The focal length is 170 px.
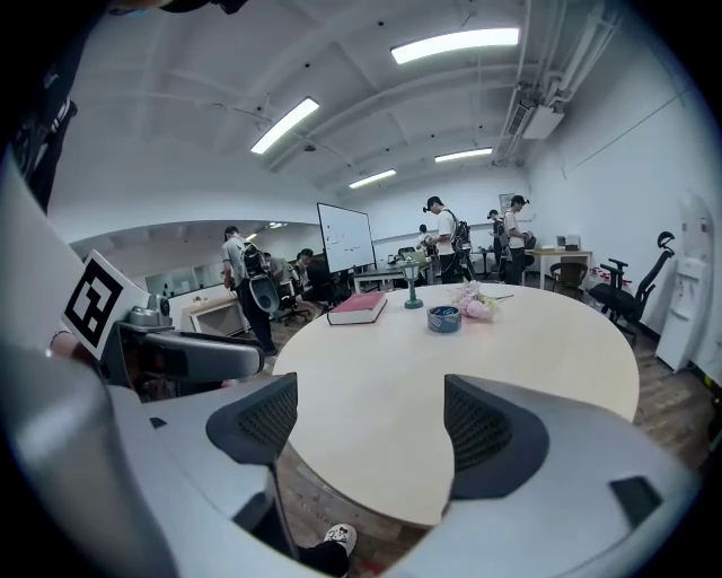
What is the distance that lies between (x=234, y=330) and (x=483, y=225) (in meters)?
6.31

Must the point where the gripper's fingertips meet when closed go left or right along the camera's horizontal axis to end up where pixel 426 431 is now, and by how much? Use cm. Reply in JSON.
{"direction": "right", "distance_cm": 8.4}

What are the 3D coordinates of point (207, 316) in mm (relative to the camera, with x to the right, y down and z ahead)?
(-2665, 402, 2267)

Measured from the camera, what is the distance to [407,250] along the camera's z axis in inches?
131.00

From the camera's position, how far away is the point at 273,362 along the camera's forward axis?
175.1 centimetres

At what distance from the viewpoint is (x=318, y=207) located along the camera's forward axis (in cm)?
194.3

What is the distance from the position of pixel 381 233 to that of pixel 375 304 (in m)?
5.01

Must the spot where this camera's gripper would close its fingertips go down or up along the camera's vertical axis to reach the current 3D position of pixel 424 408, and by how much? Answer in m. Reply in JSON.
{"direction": "down", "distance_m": 0.110}

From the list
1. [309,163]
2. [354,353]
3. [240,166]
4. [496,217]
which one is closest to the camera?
[354,353]

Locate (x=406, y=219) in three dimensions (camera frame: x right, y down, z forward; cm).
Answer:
(125.0, -218.8, 479.3)

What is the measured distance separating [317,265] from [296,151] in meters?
2.67

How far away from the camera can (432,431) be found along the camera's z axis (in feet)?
0.55

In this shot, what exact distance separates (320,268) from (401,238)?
326.8 cm

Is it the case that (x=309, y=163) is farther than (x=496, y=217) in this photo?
Yes

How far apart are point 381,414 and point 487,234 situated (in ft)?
17.31

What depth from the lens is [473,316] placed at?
0.44 meters

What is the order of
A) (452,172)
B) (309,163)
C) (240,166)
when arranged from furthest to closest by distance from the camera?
(452,172) > (309,163) > (240,166)

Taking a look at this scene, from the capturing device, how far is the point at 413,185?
4.49 m

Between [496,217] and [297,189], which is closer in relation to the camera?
[496,217]

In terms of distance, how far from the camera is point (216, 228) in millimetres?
2967

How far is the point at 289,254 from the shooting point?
5.47m

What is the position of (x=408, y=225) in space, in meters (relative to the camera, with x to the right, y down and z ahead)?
(1.313, -2.013, 4.802)

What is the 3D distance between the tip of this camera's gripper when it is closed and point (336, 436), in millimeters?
158

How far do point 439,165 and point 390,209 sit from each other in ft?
6.24

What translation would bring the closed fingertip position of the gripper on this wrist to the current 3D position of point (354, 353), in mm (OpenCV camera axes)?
(-17, 93, 288)

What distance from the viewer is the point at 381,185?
15.321 ft

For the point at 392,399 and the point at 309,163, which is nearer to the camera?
the point at 392,399
